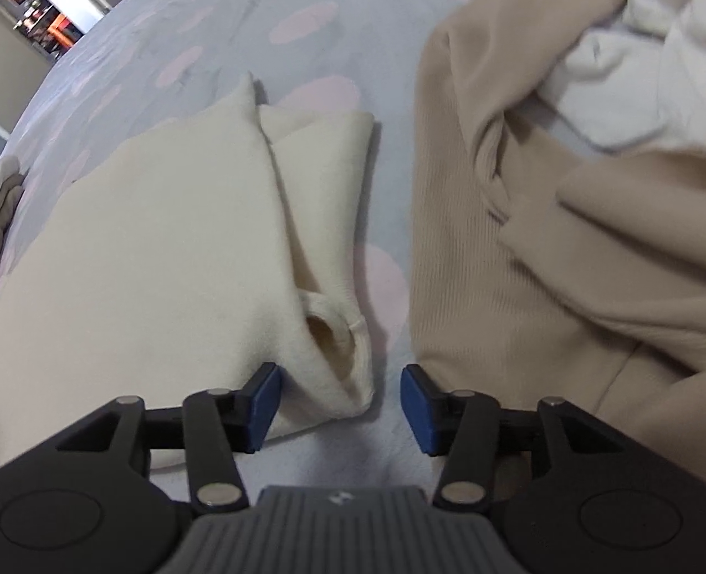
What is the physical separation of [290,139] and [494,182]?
0.421 ft

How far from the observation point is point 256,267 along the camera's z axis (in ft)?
0.580

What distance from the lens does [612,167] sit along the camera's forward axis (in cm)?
12.6

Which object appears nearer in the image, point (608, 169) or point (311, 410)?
point (608, 169)

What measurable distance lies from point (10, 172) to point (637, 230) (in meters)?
0.810

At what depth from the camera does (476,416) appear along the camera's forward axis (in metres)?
0.085

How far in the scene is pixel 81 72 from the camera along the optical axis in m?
0.701

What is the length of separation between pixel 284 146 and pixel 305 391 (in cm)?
14.9

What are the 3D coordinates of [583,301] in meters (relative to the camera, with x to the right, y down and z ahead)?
(0.073, 0.005, 0.117)

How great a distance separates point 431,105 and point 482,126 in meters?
0.056

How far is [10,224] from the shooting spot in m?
0.482

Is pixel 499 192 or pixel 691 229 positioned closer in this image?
pixel 691 229

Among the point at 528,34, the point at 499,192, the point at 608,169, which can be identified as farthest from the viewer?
the point at 528,34

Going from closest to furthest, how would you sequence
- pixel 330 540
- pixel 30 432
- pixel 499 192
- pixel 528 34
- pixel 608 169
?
pixel 330 540 → pixel 608 169 → pixel 499 192 → pixel 528 34 → pixel 30 432

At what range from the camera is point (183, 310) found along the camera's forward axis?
18.6 cm

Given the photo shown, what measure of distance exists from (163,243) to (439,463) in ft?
0.642

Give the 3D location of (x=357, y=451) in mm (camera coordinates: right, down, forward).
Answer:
(2, 67, 161)

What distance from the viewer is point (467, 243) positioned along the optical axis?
0.567 ft

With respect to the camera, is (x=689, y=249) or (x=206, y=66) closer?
(x=689, y=249)

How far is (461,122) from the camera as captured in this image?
0.176 m

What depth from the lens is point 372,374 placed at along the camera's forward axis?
16.6 cm

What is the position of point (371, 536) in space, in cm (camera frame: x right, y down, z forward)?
(0.3, 3.4, 4.9)

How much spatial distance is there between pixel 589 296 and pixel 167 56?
1.806ft
